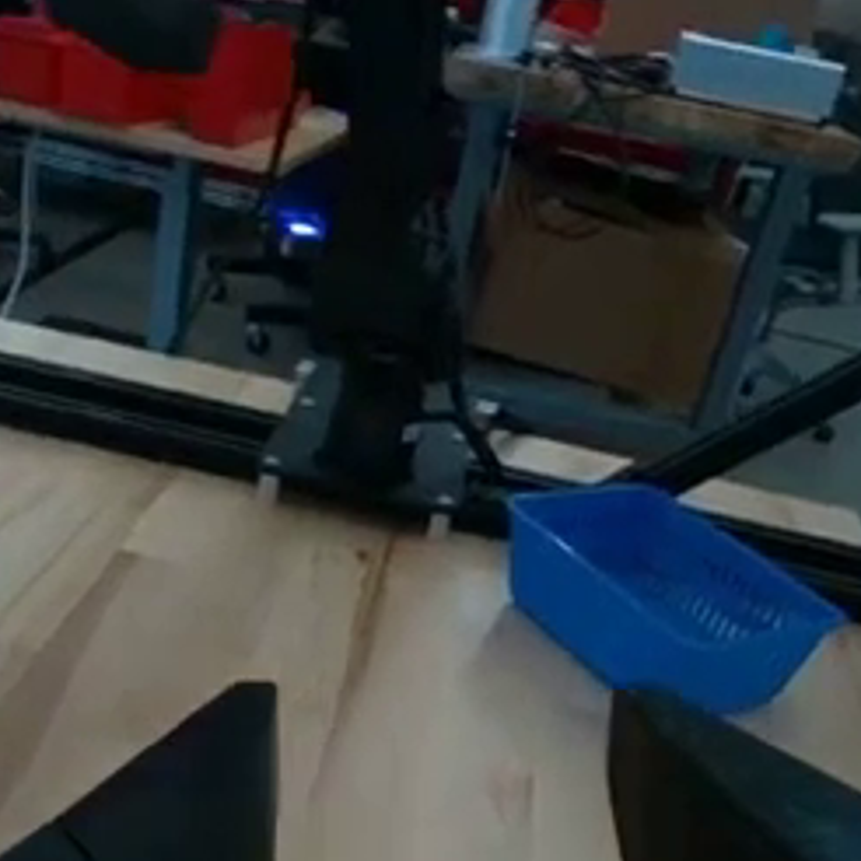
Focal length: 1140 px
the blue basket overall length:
17.6 cm
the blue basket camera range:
56.4 cm
